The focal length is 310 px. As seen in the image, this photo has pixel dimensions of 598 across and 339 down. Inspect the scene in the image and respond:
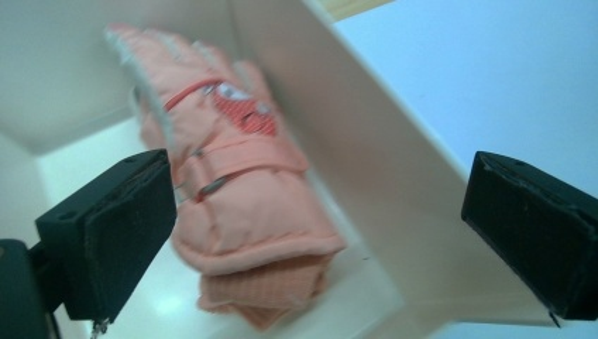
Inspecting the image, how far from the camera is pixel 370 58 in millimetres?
324

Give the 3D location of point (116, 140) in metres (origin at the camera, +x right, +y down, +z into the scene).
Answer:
(-0.161, -0.026, 0.268)

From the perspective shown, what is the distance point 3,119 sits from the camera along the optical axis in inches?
9.42

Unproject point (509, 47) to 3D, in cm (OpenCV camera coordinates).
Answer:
(23.8, -13.8, 34.2)

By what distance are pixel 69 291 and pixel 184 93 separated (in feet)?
0.494

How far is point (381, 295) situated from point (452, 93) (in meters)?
0.212

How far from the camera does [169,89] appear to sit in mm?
192

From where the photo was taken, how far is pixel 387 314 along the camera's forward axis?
0.716 feet

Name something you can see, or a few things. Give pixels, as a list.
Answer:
- pink glove (241,205)

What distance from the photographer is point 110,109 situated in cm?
27.8

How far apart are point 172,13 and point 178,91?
0.098m

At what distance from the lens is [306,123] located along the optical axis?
242 millimetres

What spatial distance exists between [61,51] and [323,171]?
22.0cm

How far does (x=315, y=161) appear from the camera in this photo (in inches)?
10.12

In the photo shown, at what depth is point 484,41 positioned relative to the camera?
13.56 inches

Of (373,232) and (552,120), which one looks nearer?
(373,232)

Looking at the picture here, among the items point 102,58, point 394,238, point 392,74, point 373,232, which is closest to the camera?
point 394,238

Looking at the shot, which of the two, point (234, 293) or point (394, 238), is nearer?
point (234, 293)
